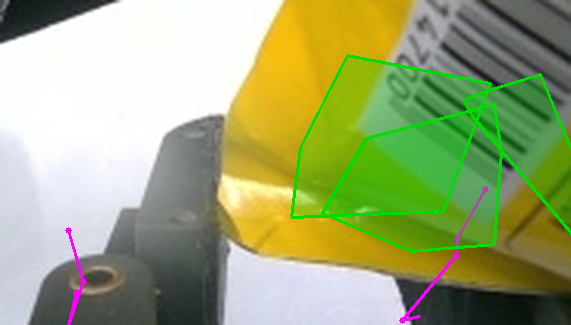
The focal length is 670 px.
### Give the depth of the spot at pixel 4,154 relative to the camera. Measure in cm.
Roughly 29.5 centimetres

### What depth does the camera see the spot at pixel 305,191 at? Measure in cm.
Roughly 8.6 centimetres

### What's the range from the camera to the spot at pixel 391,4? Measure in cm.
Roughly 7.0 centimetres

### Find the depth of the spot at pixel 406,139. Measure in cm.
Roughly 7.8 centimetres

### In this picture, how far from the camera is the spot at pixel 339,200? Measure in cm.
Roughly 9.2 centimetres

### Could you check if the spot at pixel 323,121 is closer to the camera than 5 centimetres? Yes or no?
No

